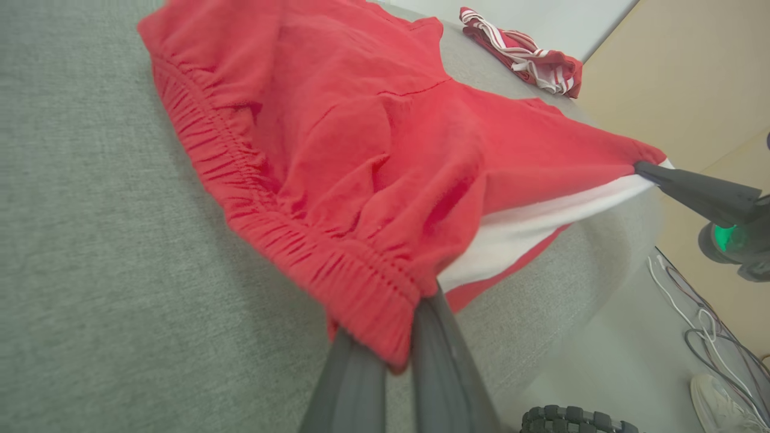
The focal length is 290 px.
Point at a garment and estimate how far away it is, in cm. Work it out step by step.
Position in the image: (546, 68)
Edge pixels: (464, 27), (580, 85)
Apparent span = √((580 - 464)² + (85 - 27)²) = 130 px
Physical span ≈ 20.0 cm
Depth = focal length · physical span / apparent span = 290 · 20.0 / 130 = 44.6 cm
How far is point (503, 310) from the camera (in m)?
0.19
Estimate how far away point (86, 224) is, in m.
0.11
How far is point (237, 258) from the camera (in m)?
0.13
